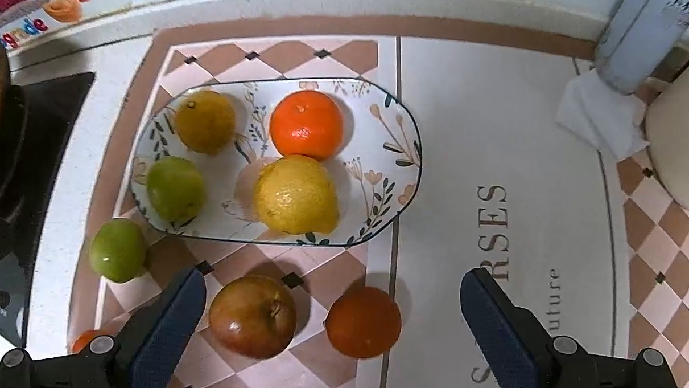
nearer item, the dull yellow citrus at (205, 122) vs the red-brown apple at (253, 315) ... red-brown apple
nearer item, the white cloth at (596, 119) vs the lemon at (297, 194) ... lemon
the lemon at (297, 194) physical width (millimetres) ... 62
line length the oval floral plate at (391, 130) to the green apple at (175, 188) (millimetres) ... 196
